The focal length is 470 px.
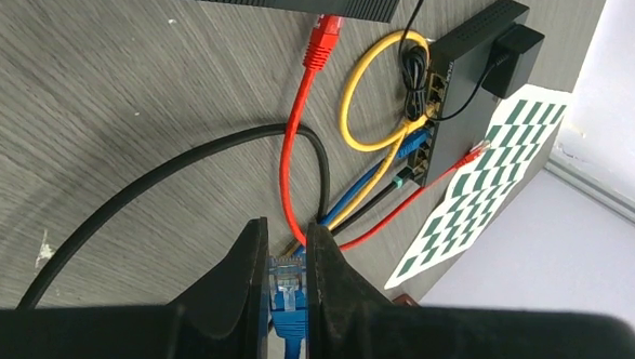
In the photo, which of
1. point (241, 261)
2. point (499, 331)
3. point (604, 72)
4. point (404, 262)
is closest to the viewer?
point (499, 331)

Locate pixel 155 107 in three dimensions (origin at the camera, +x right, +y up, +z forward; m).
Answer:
(-0.077, 0.034, 0.217)

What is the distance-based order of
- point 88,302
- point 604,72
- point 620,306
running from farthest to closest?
point 620,306 → point 604,72 → point 88,302

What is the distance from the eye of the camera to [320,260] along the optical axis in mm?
105

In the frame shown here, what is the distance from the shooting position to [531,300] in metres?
0.91

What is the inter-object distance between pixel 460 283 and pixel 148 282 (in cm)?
78.0

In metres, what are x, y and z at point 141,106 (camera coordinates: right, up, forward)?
(-0.081, 0.034, 0.210)

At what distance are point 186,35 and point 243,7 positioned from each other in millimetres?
32

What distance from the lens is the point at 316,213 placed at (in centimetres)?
39.6

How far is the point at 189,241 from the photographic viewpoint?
0.30 m

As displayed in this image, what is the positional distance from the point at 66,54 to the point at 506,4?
1.150 feet

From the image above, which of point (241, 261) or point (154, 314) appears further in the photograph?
point (241, 261)

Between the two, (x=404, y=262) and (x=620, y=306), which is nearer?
(x=404, y=262)

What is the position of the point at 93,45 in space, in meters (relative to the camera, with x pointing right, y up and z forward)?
(-0.088, 0.053, 0.178)

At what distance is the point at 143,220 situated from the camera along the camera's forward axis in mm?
254

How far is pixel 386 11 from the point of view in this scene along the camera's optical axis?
0.25 m

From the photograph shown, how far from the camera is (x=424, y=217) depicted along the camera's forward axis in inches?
24.59

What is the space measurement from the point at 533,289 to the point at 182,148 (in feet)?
2.83

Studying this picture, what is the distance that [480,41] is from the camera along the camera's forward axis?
362 mm

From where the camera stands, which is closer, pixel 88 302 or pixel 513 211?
pixel 88 302

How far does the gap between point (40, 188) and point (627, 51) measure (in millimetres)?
750

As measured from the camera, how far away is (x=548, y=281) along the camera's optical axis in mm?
920

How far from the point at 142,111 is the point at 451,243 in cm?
69.0
